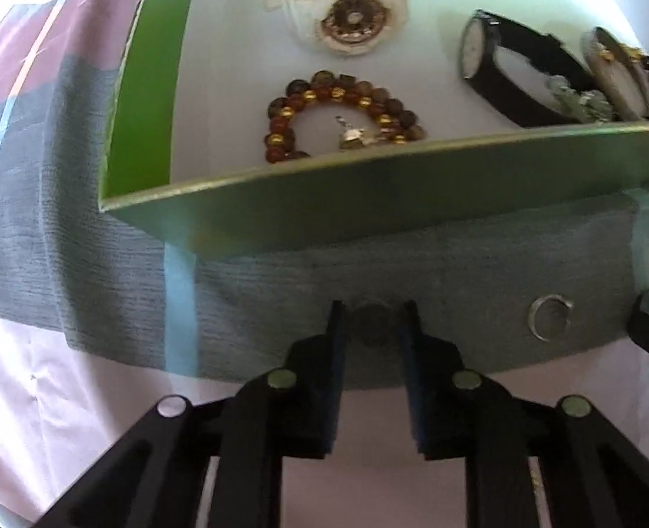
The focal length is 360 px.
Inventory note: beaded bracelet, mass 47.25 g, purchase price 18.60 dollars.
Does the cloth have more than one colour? Yes, it has grey, pink and light blue areas.
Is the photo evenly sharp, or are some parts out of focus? The image is somewhat soft overall, and the dark gripper in the foreground looks blurry.
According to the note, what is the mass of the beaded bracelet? 47.25 g
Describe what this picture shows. A black two-fingered gripper is held above a striped cloth with a small ring on it, near a green-sided tray holding a beaded bracelet, a watch and other jewellery.
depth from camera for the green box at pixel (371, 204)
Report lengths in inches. 3.8
